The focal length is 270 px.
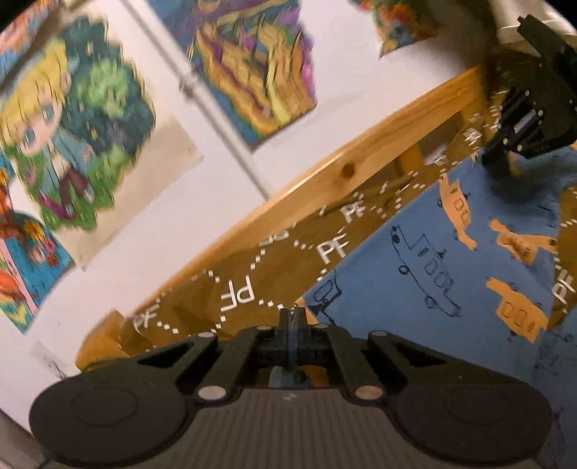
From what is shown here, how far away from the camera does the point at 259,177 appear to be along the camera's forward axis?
1.231 ft

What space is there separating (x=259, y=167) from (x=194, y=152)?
0.096 m

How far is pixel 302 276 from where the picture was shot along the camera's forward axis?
0.247 metres

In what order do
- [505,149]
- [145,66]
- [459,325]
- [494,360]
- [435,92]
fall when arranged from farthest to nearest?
[435,92]
[145,66]
[505,149]
[459,325]
[494,360]

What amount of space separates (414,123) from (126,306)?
539mm

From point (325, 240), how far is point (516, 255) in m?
0.216

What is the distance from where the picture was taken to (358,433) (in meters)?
0.045

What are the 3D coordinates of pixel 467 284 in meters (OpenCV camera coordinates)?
(0.170, 0.033, 0.216)

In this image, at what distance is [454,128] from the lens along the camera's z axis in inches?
14.76

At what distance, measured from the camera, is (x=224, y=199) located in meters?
0.369

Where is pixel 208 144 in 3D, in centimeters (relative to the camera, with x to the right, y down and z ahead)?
(-11.4, -14.6, 33.6)

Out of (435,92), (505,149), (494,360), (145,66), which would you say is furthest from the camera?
(435,92)

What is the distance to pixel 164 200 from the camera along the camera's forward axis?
1.122 ft

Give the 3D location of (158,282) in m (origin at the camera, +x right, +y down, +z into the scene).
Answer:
(-0.204, 0.050, 0.373)

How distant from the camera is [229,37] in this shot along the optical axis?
0.941 feet

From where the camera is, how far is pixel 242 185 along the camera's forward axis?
1.218 ft

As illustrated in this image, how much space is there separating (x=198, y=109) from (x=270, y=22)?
0.178 metres

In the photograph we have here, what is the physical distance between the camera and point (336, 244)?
0.263 meters

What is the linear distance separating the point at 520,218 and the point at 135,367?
0.370 m

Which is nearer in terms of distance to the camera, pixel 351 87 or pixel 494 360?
pixel 494 360

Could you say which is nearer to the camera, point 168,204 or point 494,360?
point 494,360

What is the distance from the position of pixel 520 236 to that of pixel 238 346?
0.312m

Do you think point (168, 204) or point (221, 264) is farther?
point (168, 204)
